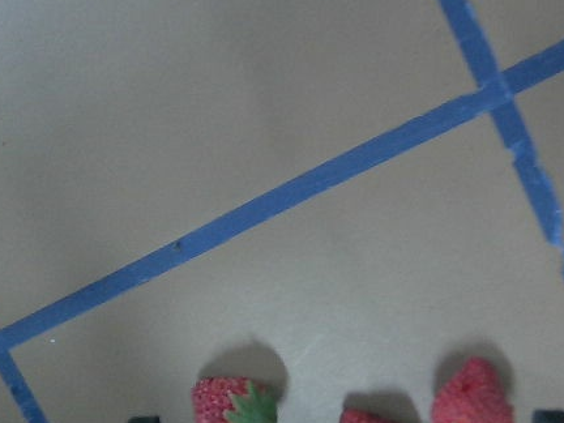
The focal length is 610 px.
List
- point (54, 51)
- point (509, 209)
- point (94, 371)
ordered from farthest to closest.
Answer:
point (94, 371) → point (54, 51) → point (509, 209)

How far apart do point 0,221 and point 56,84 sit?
0.215 feet

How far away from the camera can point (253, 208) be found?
24.5 centimetres

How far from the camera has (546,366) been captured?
23.6cm

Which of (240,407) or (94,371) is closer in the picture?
(240,407)

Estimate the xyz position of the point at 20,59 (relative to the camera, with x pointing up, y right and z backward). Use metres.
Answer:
(0.063, -0.107, -0.251)

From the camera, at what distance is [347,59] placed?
9.01 inches

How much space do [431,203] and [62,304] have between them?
0.164m

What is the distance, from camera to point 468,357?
0.241m

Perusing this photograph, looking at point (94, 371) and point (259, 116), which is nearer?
point (259, 116)

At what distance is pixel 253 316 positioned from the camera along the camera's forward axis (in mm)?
253

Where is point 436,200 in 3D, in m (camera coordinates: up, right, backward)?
(0.004, 0.060, -0.232)

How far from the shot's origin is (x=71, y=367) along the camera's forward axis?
0.891 ft

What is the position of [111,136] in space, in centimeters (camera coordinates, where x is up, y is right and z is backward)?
(3.1, -7.0, -25.0)

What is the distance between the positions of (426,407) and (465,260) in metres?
0.064

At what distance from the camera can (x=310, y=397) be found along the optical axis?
0.255 metres

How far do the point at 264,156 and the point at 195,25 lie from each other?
0.057 metres

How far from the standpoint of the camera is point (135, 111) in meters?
0.247

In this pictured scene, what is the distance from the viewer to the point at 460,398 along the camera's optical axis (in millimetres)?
222

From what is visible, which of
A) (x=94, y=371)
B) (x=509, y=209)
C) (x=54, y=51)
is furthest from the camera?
(x=94, y=371)

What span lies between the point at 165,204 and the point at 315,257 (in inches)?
2.58

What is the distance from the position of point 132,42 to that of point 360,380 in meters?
0.165
